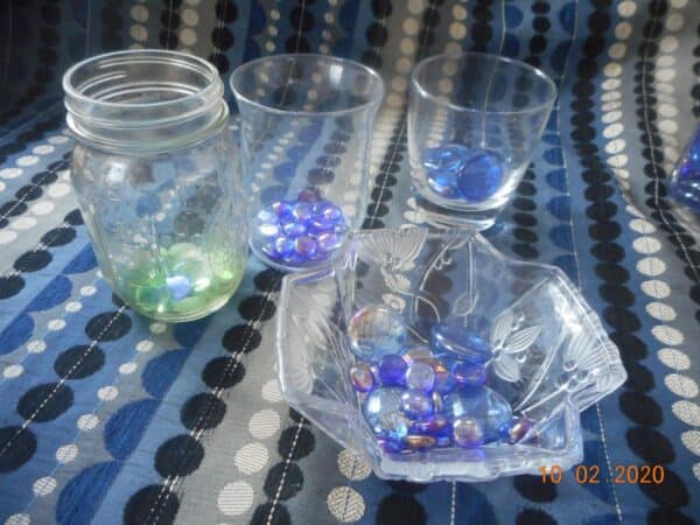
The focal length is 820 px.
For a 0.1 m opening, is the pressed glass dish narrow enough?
No.
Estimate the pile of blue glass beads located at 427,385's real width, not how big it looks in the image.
Edge to edge, the pile of blue glass beads located at 427,385 spans 0.089 m.
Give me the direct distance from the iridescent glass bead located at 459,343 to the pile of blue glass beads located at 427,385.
The vector from the iridescent glass bead located at 459,343 to the pile of blue glass beads located at 427,385 has a length of 0.028 m.
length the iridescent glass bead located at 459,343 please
The real-world length of the iridescent glass bead located at 459,343 comes to approximately 0.029 m.
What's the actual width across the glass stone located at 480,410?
The span of the glass stone located at 480,410 from edge to edge is 0.030 m.
